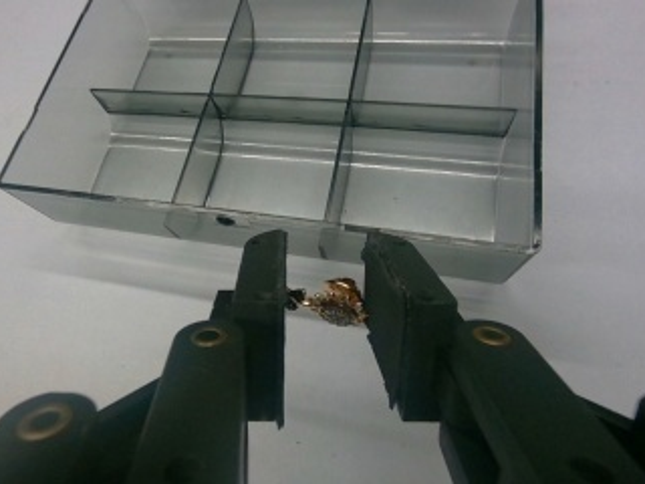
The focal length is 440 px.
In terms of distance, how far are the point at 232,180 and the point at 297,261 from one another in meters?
0.048

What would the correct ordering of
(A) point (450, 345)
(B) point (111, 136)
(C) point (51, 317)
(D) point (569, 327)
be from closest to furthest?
(A) point (450, 345) < (D) point (569, 327) < (C) point (51, 317) < (B) point (111, 136)

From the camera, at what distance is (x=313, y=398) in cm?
15.4

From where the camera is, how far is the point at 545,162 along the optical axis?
179 millimetres

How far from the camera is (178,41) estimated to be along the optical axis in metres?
0.224

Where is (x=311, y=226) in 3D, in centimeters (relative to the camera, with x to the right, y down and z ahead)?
(-0.4, -0.4, 13.0)

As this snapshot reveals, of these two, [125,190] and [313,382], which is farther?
[125,190]

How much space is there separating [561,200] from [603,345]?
0.177 ft

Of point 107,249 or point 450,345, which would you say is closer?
point 450,345

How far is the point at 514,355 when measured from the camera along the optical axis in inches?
2.72

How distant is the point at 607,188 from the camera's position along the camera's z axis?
0.563 feet

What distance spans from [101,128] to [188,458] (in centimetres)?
19.2

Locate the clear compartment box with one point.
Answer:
(285, 216)

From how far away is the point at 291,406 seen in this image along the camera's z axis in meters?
0.153

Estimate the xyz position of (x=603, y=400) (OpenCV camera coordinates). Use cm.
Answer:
(8.8, 5.0, 14.5)

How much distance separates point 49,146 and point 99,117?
34 millimetres

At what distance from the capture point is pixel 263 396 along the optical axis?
7.6cm

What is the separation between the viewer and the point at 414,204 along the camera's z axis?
17.6cm
